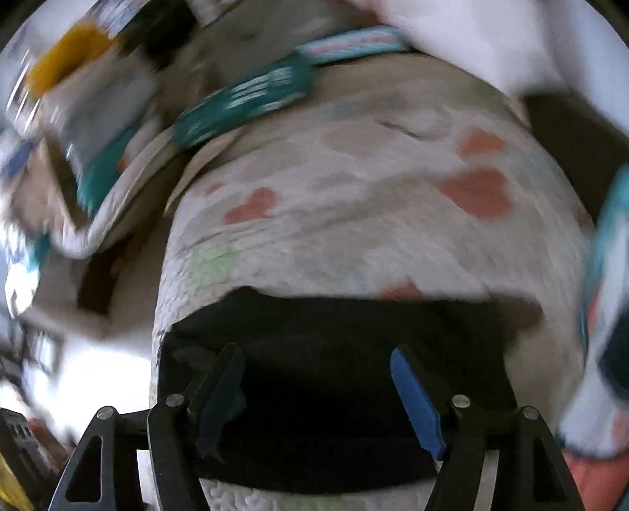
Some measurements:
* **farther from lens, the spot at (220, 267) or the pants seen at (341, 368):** The spot at (220, 267)
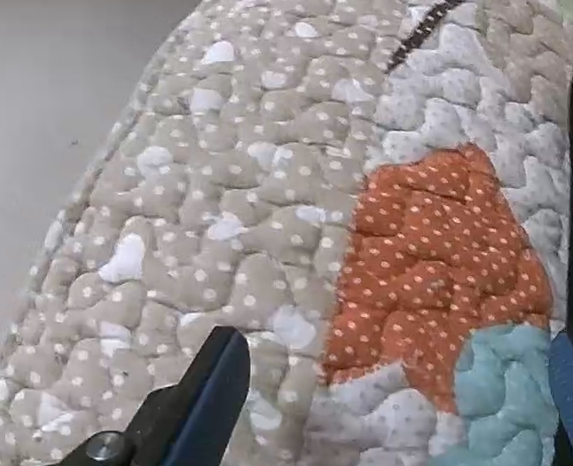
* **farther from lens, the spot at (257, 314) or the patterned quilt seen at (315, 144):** The patterned quilt seen at (315, 144)
